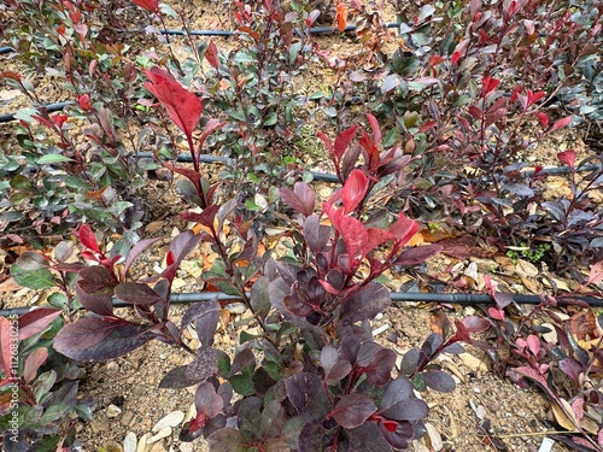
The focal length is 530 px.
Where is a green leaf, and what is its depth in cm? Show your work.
Location: (33, 277)
Endpoints: (11, 274), (53, 282)
Size in the image = √((53 − 11)² + (282 − 274)²) = 43 px
Actual size ≈ 4.2 cm
Depth = focal length × actual size ÷ size in the image = 530 × 4.2 ÷ 43 = 51.8 cm
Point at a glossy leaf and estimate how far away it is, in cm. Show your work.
Location: (352, 410)
Endpoints: (331, 416), (374, 403)
Size in the image = √((374 − 331)² + (416 − 403)²) = 45 px
Actual size ≈ 3.4 cm
Depth = focal length × actual size ÷ size in the image = 530 × 3.4 ÷ 45 = 40.0 cm
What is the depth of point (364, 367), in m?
0.437
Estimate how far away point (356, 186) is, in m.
0.376
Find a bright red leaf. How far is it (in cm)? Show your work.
Location: (175, 99)
Endpoints: (151, 68), (195, 125)
Size in the image = √((195 − 151)² + (125 − 68)²) = 72 px
Actual size ≈ 4.7 cm
Depth = focal length × actual size ÷ size in the image = 530 × 4.7 ÷ 72 = 34.6 cm
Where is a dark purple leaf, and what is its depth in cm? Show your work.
Location: (99, 339)
Endpoints: (53, 342), (153, 335)
Size in the image = √((153 − 53)² + (342 − 335)²) = 100 px
Actual size ≈ 7.8 cm
Depth = focal length × actual size ÷ size in the image = 530 × 7.8 ÷ 100 = 41.3 cm
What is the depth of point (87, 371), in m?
0.668
